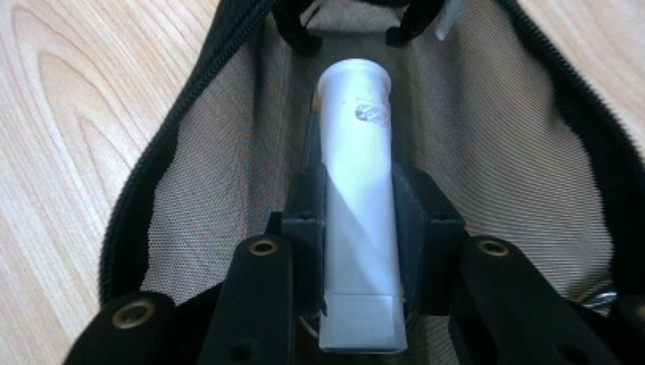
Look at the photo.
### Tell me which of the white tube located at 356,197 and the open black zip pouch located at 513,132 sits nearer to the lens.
the white tube

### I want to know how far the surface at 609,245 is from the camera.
roughly 5 in

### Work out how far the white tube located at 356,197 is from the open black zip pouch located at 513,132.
roughly 4 in

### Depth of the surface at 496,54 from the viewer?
roughly 6 in

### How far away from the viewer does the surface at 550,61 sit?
roughly 6 in

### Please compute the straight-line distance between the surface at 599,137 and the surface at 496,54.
roughly 2 in

